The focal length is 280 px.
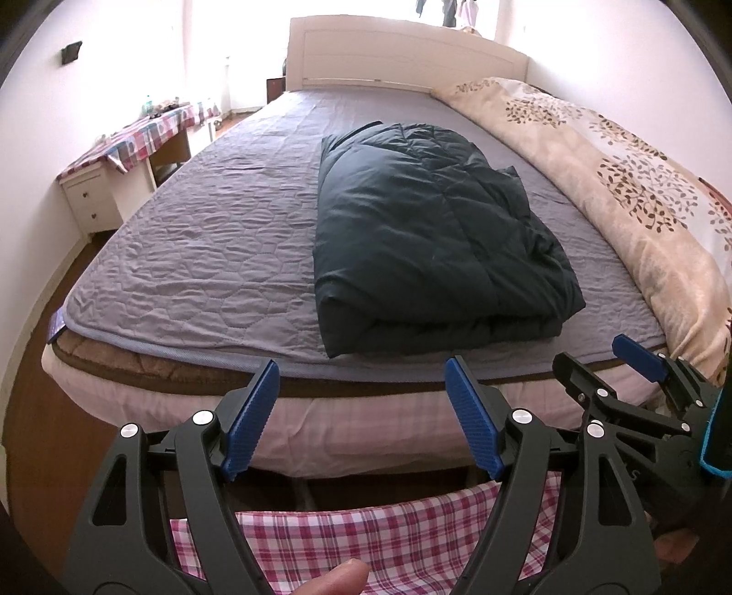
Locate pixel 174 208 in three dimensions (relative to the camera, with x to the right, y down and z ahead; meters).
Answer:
(-0.352, -0.161, 0.417)

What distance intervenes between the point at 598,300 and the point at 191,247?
2.114 ft

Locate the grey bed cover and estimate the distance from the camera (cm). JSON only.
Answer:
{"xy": [206, 256], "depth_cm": 32.9}

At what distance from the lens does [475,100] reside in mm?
1120

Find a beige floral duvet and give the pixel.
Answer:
(632,197)

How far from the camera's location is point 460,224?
0.723 feet

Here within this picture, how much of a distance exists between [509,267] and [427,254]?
0.074m

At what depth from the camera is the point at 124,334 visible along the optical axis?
23.4 centimetres

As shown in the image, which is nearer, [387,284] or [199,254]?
[387,284]

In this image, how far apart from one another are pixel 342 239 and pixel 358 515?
0.229m

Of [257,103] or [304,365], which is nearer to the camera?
[304,365]

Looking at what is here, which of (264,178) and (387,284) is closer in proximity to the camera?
(387,284)

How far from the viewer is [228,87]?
2609 millimetres

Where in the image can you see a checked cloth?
(133, 142)

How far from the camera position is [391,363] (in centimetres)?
25.2

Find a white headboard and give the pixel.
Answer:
(403, 55)

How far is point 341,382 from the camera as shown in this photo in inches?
9.51

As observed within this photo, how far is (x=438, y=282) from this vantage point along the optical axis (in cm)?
20.0

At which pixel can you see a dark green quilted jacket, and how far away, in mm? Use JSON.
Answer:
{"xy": [430, 238], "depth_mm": 212}

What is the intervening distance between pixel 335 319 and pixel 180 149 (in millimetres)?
2064

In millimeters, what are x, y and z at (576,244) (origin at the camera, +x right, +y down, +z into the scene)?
(437, -103, 440)

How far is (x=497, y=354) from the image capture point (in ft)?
0.862
